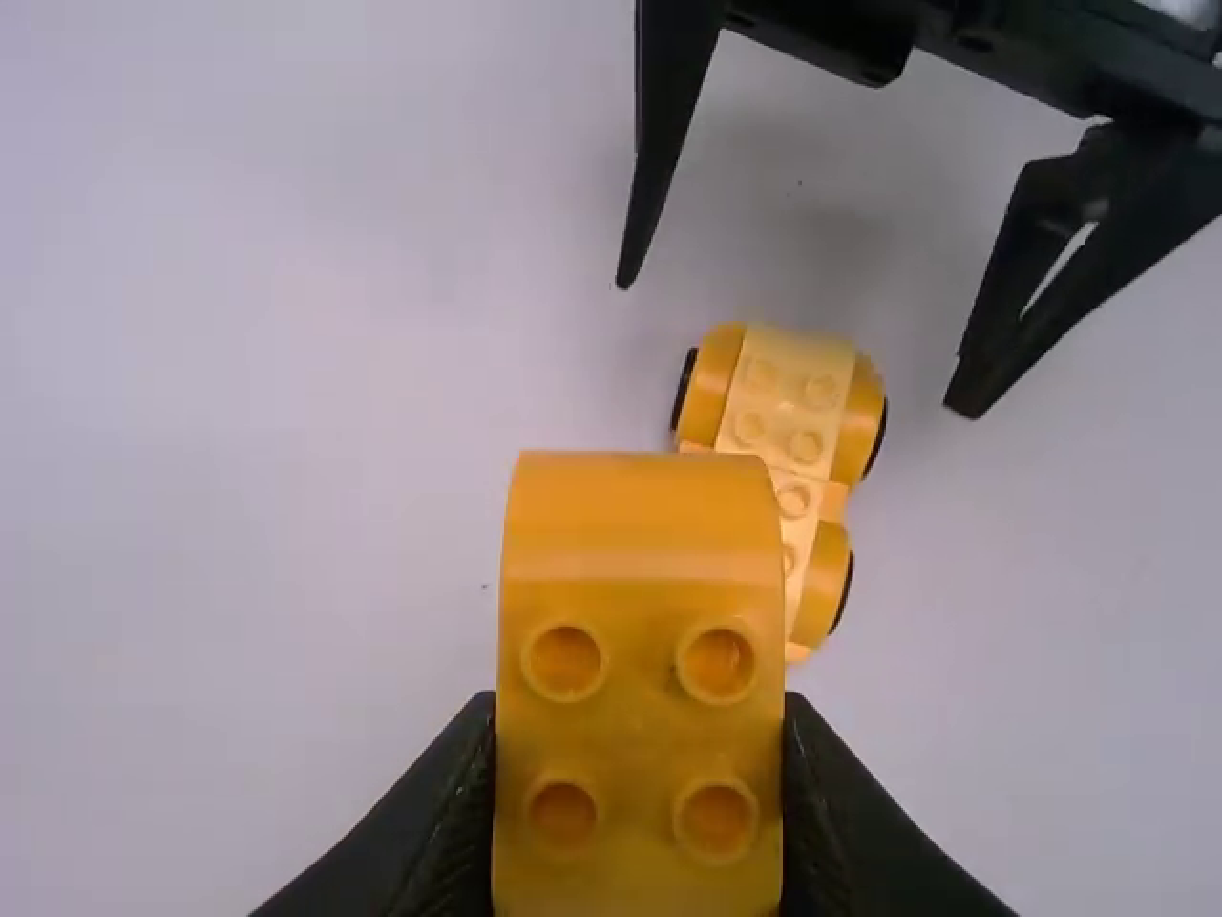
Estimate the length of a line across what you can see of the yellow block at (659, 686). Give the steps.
Real span ≈ 3.2 cm
Opposite edges: (499, 684), (782, 688)
Apparent span = sqrt((782 - 499)^2 + (688 - 684)^2) = 283 px
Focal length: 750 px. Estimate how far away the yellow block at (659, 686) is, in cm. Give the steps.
Distance from the camera = focal length * real span / apparent span = 750 * 3.2 / 283 = 8.5 cm
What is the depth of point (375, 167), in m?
0.267
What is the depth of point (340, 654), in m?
0.226
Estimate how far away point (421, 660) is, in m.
0.225
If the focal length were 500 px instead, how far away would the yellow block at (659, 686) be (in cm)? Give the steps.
Distance from the camera = focal length * real span / apparent span = 500 * 3.2 / 283 = 5.7 cm
